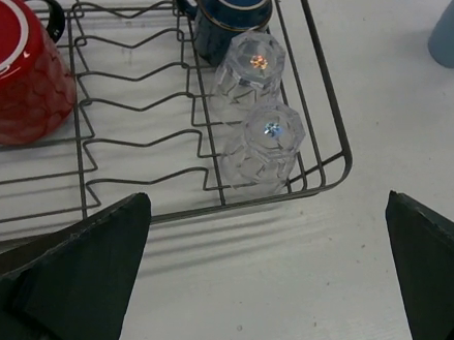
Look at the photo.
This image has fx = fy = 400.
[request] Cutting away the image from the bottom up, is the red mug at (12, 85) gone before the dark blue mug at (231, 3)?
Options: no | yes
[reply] yes
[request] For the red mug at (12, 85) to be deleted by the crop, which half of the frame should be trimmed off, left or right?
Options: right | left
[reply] left
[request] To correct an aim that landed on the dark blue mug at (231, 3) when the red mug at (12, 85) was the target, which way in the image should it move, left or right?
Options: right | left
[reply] left
